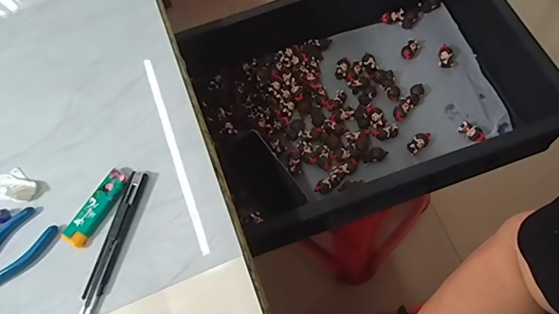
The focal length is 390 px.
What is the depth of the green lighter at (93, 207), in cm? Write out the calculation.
Opposite edges: (130, 168), (70, 243)
Physical size ~ 9.2 cm
Size in the image = sqrt((130 - 70)**2 + (243 - 168)**2) = 96 px
Distance from the camera = focal length * physical size / size in the image = 390 * 9.2 / 96 = 37.4 cm
